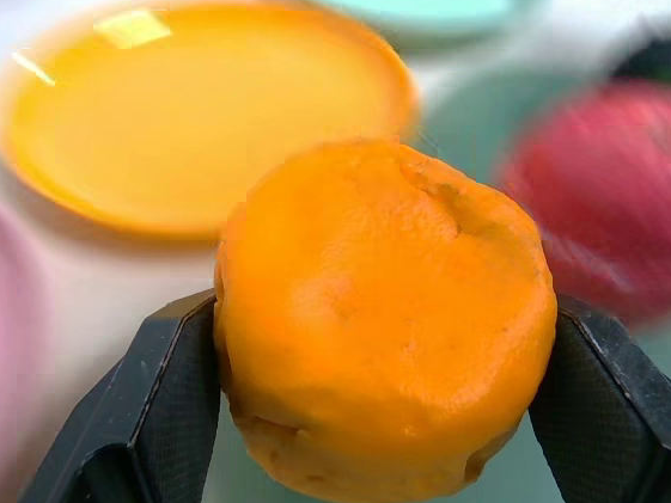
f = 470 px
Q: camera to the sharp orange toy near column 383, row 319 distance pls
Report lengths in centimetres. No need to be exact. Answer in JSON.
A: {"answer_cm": 7}
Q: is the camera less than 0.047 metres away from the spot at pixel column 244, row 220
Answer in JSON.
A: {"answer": false}
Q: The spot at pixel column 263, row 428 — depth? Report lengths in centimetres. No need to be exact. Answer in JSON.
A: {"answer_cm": 8}
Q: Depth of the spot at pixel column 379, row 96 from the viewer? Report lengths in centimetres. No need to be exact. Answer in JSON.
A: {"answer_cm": 25}
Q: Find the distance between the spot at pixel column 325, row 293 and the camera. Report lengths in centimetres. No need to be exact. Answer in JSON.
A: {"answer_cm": 7}
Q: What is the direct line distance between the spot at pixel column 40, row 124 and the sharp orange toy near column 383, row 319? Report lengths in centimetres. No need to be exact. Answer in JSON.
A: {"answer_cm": 22}
